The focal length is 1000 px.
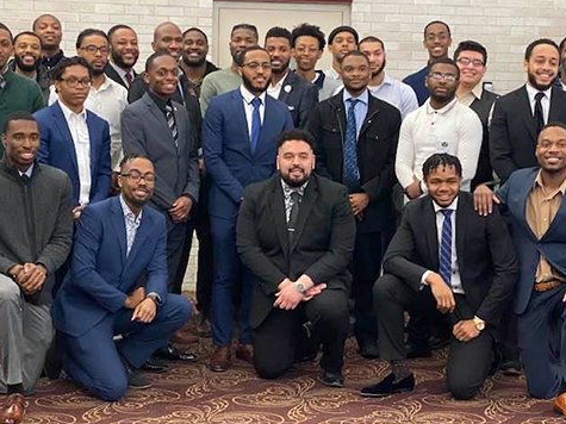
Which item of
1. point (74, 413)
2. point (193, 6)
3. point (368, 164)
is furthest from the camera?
point (193, 6)

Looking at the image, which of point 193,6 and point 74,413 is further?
point 193,6

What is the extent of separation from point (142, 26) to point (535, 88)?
15.1ft

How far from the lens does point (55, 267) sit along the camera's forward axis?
15.9 feet

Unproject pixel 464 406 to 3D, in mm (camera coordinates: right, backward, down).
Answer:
(870, -4812, 936)

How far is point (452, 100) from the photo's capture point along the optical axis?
214 inches

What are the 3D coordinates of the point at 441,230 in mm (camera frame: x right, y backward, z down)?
(804, -5084, 94)

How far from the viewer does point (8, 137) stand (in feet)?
15.8

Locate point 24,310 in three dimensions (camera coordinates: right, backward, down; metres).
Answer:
(-1.24, -4.80, 0.47)

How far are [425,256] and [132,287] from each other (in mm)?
1513

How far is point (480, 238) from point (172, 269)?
1.76 meters

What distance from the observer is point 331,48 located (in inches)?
260

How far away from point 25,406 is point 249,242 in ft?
4.65

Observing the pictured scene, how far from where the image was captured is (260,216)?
17.4ft

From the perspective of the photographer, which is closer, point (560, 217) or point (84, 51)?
point (560, 217)

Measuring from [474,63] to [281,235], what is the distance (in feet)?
5.21

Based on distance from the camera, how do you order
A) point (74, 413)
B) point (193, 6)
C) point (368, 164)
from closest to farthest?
point (74, 413) < point (368, 164) < point (193, 6)

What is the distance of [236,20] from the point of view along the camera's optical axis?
30.0ft

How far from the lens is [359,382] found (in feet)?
17.1

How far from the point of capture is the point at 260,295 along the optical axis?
5306 mm

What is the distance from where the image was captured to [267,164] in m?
5.59

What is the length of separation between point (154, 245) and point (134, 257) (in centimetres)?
13

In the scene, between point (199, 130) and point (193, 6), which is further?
point (193, 6)
